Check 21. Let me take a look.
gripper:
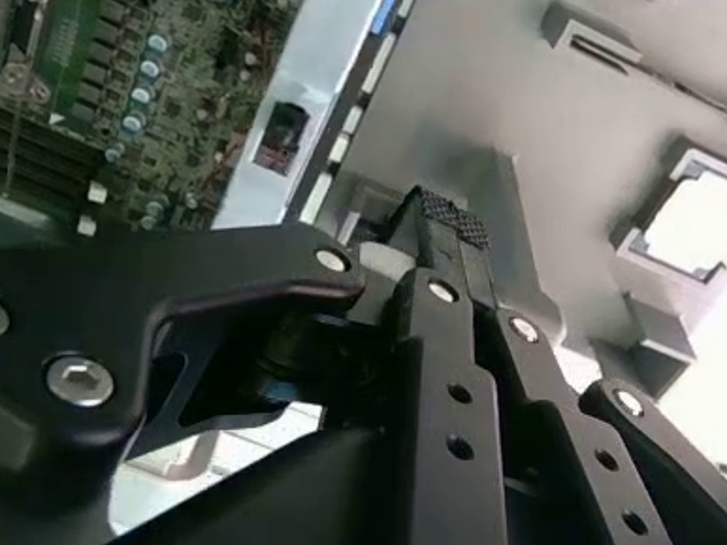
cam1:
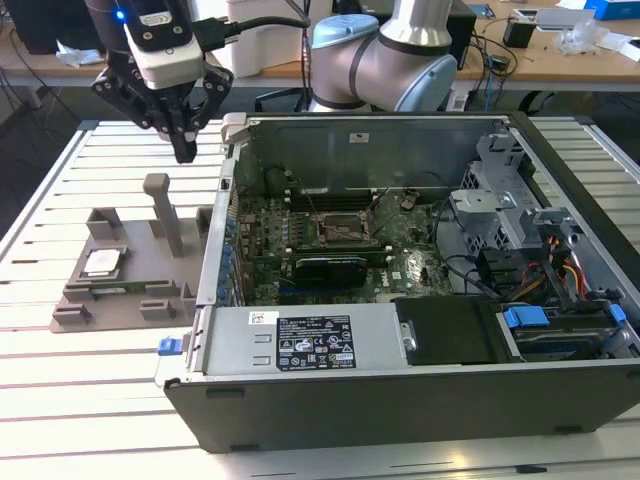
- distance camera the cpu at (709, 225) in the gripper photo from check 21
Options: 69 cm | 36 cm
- 36 cm
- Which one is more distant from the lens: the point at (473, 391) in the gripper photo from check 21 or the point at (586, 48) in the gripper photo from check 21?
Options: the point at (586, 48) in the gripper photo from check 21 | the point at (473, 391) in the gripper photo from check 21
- the point at (586, 48) in the gripper photo from check 21
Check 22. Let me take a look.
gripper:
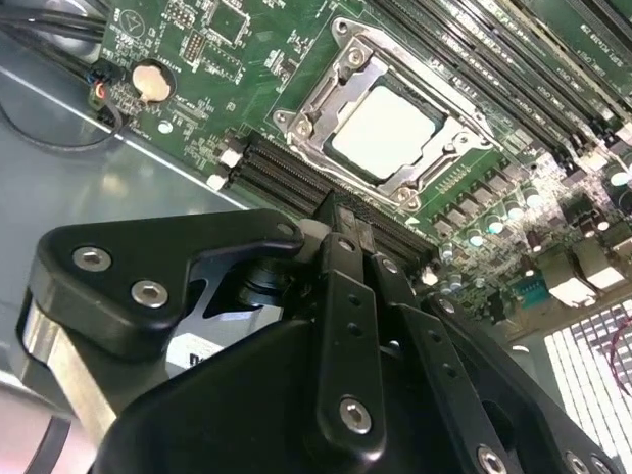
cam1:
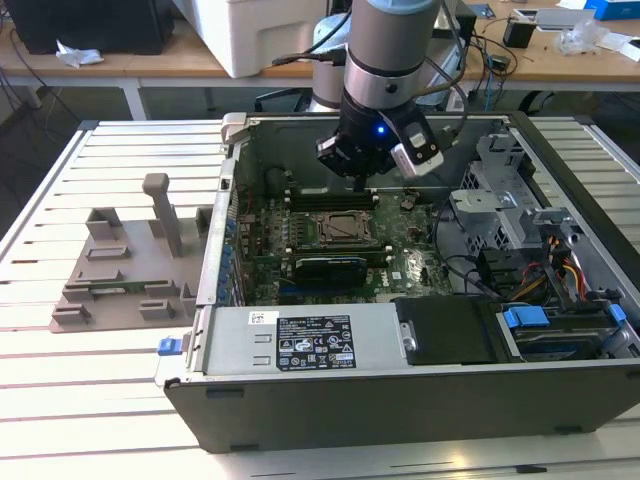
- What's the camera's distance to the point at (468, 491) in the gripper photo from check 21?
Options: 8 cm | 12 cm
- 8 cm
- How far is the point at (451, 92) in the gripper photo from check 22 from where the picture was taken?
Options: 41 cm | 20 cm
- 20 cm
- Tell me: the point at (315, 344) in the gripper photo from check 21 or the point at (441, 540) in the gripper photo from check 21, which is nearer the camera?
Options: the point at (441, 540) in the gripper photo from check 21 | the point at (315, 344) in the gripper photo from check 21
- the point at (441, 540) in the gripper photo from check 21
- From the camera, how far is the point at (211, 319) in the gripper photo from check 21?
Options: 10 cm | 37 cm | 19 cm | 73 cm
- 10 cm
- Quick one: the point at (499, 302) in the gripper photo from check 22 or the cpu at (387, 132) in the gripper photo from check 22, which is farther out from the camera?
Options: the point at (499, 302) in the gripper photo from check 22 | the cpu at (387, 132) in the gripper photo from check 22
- the point at (499, 302) in the gripper photo from check 22
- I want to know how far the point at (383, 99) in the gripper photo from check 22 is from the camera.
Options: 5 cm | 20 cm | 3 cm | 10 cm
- 20 cm
